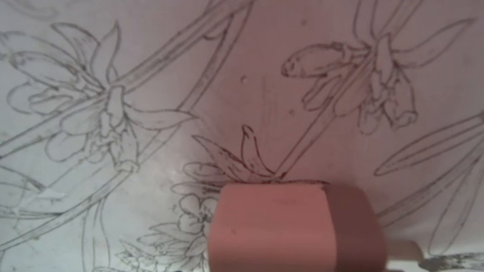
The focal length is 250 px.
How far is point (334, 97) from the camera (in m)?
0.071
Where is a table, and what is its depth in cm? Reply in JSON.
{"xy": [69, 253], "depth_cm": 10.1}
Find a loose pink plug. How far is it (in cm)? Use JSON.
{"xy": [287, 257], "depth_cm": 6.3}
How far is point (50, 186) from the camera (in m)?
0.086
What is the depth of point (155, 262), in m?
0.102
